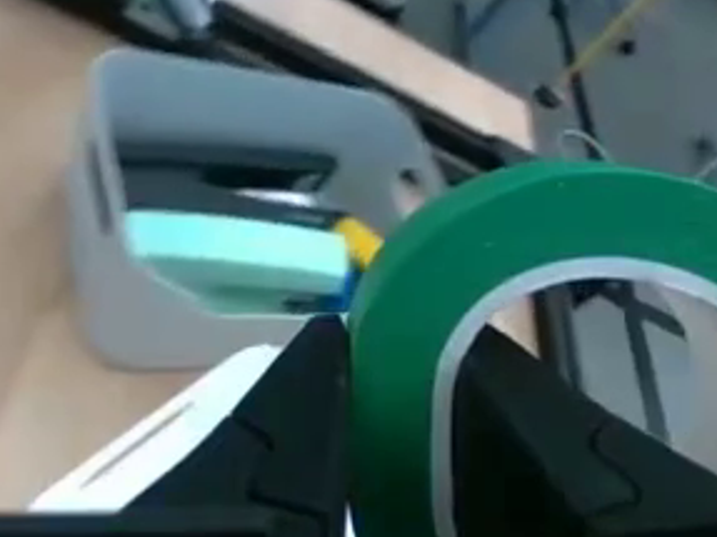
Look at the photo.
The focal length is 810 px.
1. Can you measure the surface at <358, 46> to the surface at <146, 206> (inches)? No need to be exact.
12 inches.
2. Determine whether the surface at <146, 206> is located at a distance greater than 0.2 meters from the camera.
Yep.
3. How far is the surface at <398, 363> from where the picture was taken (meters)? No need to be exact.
0.09 meters.
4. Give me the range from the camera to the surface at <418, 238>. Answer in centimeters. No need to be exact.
10 centimeters.
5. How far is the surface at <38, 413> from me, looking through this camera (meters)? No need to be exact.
0.34 meters.
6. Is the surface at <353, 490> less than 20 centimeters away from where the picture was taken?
Yep.
